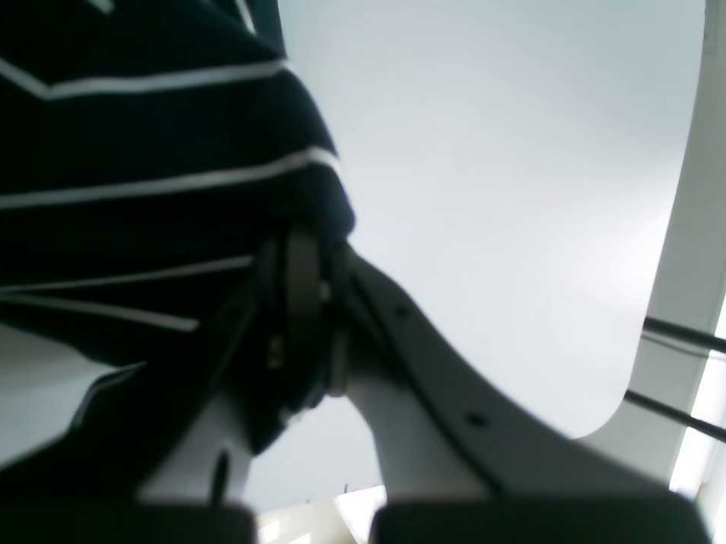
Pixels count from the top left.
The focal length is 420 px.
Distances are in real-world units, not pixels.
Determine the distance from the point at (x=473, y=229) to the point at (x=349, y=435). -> 5.9 inches
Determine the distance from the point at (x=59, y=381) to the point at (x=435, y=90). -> 9.3 inches
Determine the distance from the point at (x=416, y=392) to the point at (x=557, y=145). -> 10.8 inches
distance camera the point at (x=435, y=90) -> 9.2 inches
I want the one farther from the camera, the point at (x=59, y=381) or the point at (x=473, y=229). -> the point at (x=473, y=229)
